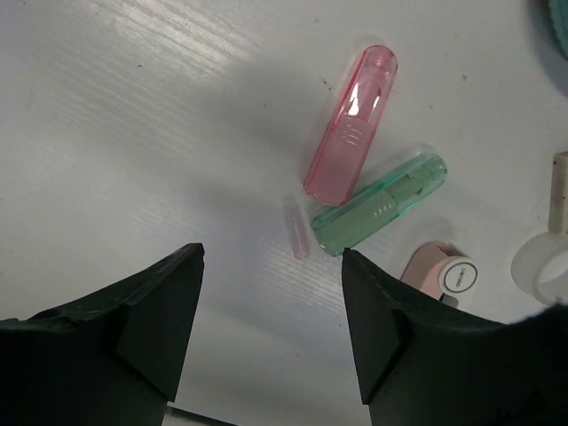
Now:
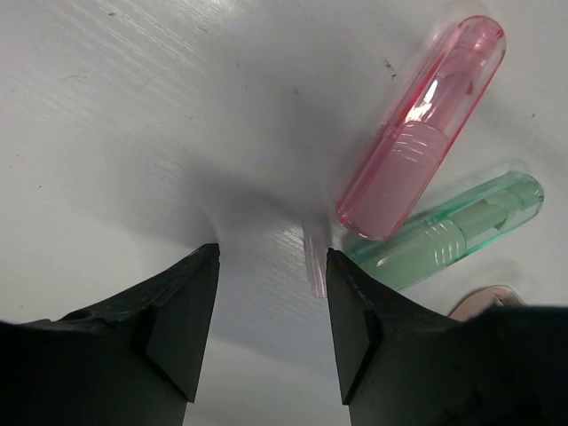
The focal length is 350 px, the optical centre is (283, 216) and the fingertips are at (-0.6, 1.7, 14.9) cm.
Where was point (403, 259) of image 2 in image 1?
[355, 220]
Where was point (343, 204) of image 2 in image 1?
[307, 181]
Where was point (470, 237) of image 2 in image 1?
[400, 202]
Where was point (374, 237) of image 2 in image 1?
[333, 203]
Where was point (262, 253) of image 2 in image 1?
[250, 231]
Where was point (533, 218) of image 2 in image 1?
[442, 185]
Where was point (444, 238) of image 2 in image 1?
[381, 203]
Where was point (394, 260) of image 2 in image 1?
[349, 221]
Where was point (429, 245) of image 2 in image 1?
[371, 209]
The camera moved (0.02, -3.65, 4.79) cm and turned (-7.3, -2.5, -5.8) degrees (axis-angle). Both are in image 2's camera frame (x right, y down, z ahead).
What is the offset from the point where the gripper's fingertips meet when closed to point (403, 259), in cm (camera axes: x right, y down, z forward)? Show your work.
In image 1: (355, 220)
Lens distortion: small
Corrected for the turn = (355, 220) rotated by (7.3, 2.5, 5.8) degrees = (373, 183)
Disparity in y = 183 − 259 = -76 px
Pixels from centre = 183 − 216 = -33 px
Depth = (focal length × move down − pixels from centre × move ahead) ÷ disparity = (350 × (-3.65) − (-33) × 4.79) ÷ (-76) = (-1277.5 − (-158.07)) ÷ (-76) = -1119.43 ÷ (-76) = 14.7 cm
Right of the camera = (x − centre x) × depth ÷ focal length = (403 − 283) × 14.7 ÷ 350 = 5.0 cm
Down from the camera = (y − centre y) × depth ÷ focal length = (259 − 216) × 14.7 ÷ 350 = 1.8 cm
From the fingertips = (right, down, depth) − fingertips = (5.0, 1.8, 14.7) − (-0.6, 1.7, 14.9) = (5.6, 0.1, -0.2) cm
Between the fingers? no
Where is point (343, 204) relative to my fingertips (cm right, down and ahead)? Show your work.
In image 1: (307, 181)
Lens distortion: small
Corrected for the turn = (307, 181) rotated by (7.3, 2.5, 5.8) degrees = (329, 138)
Disparity in y = 138 − 204 = -66 px
Pixels from centre = 138 − 216 = -78 px
Depth = (focal length × move down − pixels from centre × move ahead) ÷ disparity = (350 × (-3.65) − (-78) × 4.79) ÷ (-66) = (-1277.5 − (-373.62)) ÷ (-66) = -903.88 ÷ (-66) = 13.7 cm
Right of the camera = (x − centre x) × depth ÷ focal length = (343 − 283) × 13.7 ÷ 350 = 2.3 cm
Down from the camera = (y − centre y) × depth ÷ focal length = (204 − 216) × 13.7 ÷ 350 = -0.5 cm
From the fingertips = (right, down, depth) − fingertips = (2.3, -0.5, 13.7) − (-0.6, 1.7, 14.9) = (2.9, -2.2, -1.2) cm
Between the fingers? no
